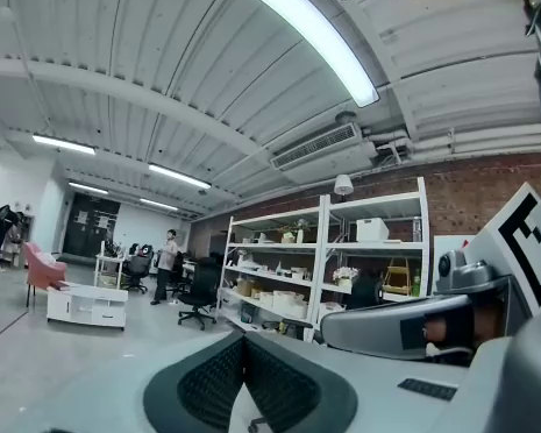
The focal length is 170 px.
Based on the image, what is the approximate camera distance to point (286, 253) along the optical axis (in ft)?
9.947

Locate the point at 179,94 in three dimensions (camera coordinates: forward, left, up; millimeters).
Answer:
(1797, 1028, 1529)

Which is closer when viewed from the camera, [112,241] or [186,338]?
[186,338]

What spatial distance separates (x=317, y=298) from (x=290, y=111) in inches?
85.60

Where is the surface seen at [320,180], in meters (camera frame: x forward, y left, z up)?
(2.860, -0.806, 0.578)

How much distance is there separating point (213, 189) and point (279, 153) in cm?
221.5

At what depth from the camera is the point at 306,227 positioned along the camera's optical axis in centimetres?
237.8

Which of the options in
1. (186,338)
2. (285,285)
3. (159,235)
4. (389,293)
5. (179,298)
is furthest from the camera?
(159,235)

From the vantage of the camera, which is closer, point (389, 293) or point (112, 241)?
point (389, 293)

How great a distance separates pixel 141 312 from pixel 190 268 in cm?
244.4

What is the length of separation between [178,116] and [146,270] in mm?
3536

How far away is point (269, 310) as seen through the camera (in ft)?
6.922

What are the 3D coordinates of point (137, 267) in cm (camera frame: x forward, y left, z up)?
(334.7, 315.3, -113.6)

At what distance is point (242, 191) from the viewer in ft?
14.741

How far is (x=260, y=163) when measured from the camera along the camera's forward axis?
3.218 m

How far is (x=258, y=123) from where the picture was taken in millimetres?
2307

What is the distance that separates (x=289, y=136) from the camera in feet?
8.201

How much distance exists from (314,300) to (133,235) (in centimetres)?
601.7

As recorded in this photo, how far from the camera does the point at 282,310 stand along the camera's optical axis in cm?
199.7

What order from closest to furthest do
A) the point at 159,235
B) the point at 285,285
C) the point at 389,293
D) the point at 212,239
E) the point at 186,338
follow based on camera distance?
1. the point at 389,293
2. the point at 186,338
3. the point at 285,285
4. the point at 212,239
5. the point at 159,235

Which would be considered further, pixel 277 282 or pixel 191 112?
pixel 277 282

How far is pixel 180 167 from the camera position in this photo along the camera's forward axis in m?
3.481

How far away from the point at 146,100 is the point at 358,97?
85.36 inches
